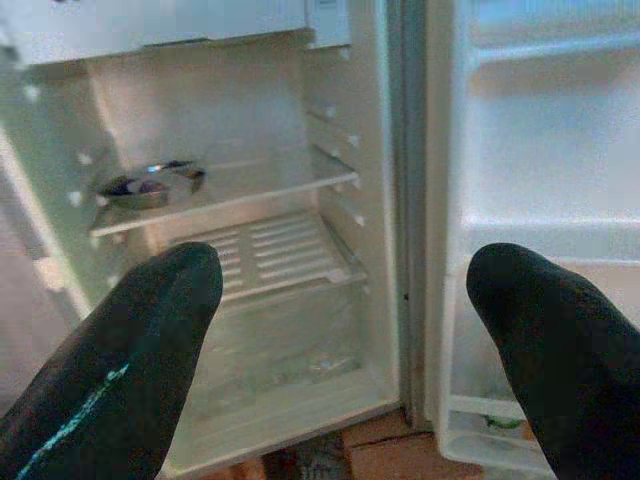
**depth check: the spot at pixel 445,461 beyond the spot at pixel 179,255?**
Yes.

**Measure how far the bowl at 150,183 and the fridge at 229,200 are from each other.**
5 inches.

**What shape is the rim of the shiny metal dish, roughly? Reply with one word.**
Round

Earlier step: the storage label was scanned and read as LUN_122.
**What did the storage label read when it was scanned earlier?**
The storage label read LUN_122.

**Seen from the camera, which is farther off, the spot at pixel 387,130 or the bowl at 150,183?**
The bowl at 150,183.

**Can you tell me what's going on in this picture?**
Two dark gripper fingers are in front of an open, mostly empty fridge that has a metal bowl on one of its shelves.

**Does the spot at pixel 129,407 lie farther from the camera than the fridge at 229,200?**
No.

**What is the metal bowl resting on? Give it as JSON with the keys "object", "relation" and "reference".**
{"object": "metal bowl", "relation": "on", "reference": "upper shelf"}

